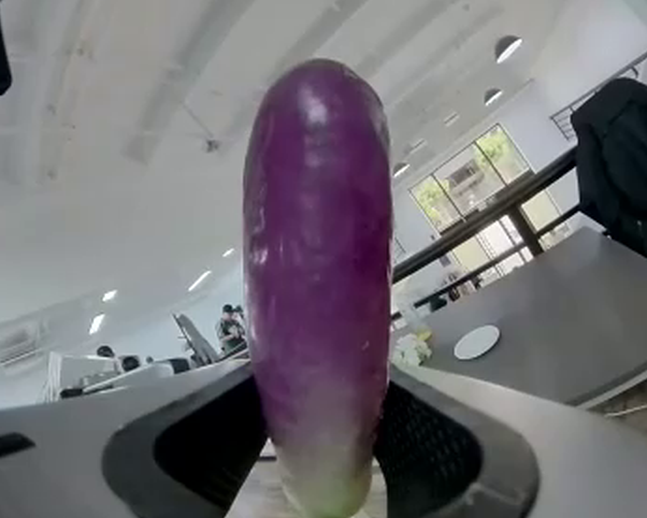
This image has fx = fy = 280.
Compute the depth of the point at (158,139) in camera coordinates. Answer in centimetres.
About 286 centimeters

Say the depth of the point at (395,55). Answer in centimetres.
About 387 centimeters

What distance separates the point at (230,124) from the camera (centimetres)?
About 350 centimeters

